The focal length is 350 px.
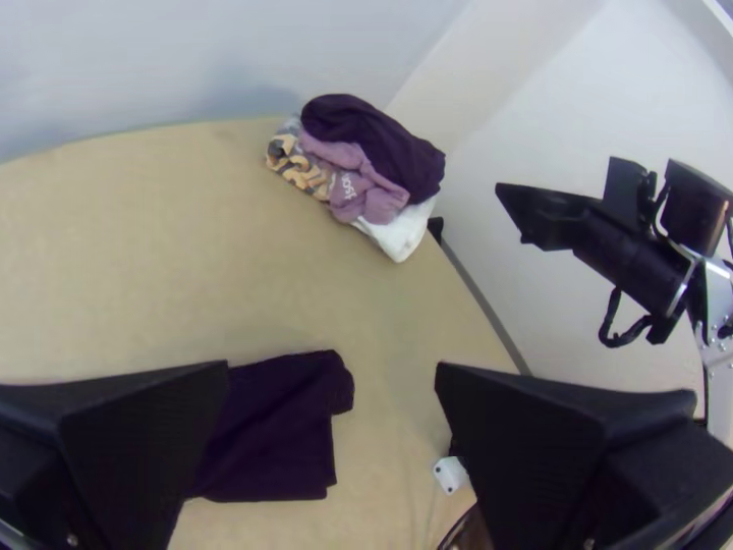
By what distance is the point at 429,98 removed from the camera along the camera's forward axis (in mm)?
1099

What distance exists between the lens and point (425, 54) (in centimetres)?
84.3

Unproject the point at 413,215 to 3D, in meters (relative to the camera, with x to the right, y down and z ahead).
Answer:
(0.077, -0.095, 0.557)

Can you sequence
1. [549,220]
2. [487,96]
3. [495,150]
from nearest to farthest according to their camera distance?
[549,220], [487,96], [495,150]

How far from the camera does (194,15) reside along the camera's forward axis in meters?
0.370

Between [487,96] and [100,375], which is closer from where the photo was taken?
[100,375]

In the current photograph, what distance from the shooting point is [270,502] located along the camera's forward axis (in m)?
0.302

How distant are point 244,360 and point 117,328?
0.149 meters

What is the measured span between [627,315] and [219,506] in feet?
4.911

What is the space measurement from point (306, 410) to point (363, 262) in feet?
0.853

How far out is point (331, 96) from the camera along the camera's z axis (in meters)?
0.482

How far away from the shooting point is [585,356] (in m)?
1.581

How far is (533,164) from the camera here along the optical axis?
5.214ft

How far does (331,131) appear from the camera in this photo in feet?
1.614

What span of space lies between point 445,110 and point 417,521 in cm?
134.0

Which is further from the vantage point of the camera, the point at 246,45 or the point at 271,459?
the point at 246,45

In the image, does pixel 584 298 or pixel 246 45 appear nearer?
pixel 246 45

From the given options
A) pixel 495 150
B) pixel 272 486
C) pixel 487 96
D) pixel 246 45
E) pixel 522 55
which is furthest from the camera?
pixel 495 150

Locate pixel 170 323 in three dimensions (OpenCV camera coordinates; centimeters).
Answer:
(-21.3, 5.3, 34.0)

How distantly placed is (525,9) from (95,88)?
1.221 meters

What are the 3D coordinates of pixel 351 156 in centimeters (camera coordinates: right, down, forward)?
(-2.0, -18.1, 51.4)

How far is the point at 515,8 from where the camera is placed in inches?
32.35

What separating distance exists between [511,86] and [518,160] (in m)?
0.397
